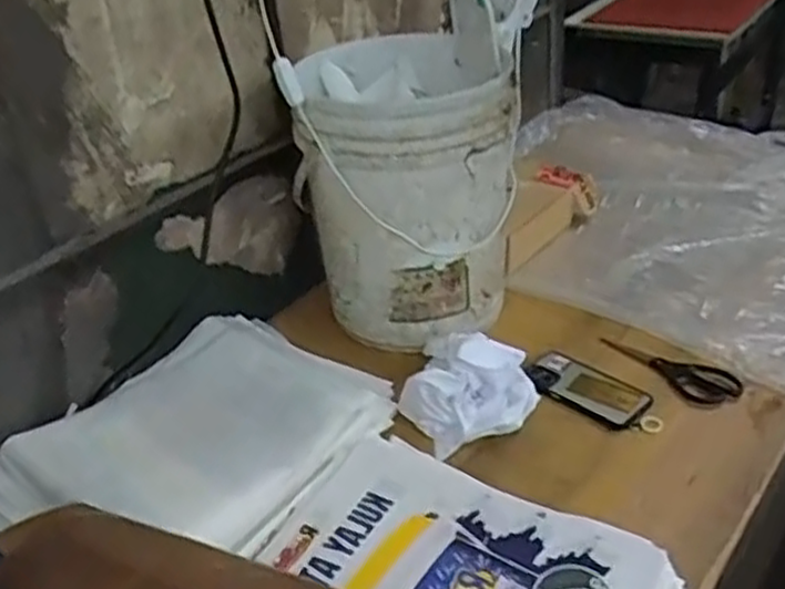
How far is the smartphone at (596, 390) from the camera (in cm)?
103.3
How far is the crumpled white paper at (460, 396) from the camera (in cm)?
100.9
